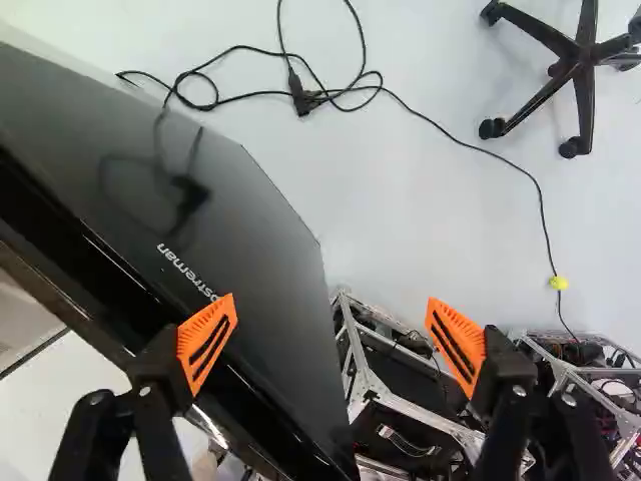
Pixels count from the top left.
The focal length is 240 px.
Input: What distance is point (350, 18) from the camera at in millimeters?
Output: approx. 761 mm
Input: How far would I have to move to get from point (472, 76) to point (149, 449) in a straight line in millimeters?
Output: approx. 1175 mm
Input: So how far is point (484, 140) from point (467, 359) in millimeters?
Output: approx. 1053 mm
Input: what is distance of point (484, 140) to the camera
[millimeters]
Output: approx. 910 mm
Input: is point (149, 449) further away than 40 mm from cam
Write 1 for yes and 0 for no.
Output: 1
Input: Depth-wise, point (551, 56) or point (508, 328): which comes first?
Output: point (551, 56)
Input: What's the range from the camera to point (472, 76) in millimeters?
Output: approx. 843 mm
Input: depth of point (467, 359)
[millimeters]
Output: approx. 127 mm
